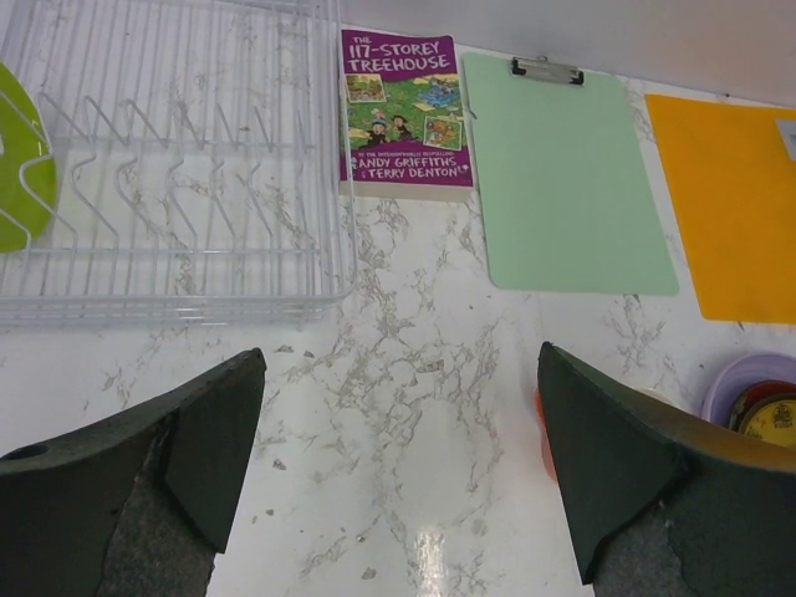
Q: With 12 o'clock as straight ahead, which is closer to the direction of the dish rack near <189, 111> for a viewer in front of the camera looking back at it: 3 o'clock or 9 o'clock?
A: 3 o'clock
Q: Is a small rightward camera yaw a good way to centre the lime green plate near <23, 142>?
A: no
